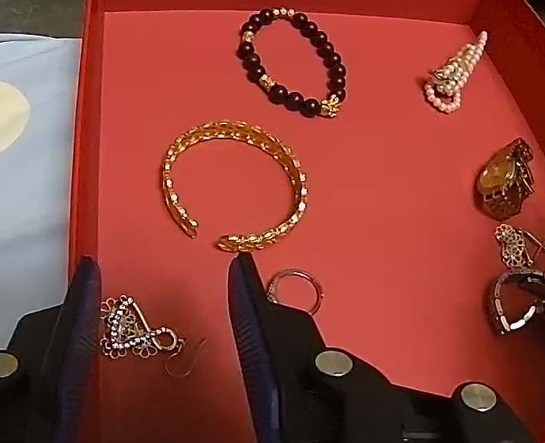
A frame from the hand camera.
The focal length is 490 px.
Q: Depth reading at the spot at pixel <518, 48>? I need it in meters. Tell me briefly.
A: The estimated depth of the spot at pixel <518, 48> from the camera is 0.252m.
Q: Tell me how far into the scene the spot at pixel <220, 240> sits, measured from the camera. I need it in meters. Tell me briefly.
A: The estimated depth of the spot at pixel <220, 240> from the camera is 0.178m.
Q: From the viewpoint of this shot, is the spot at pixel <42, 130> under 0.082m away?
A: no
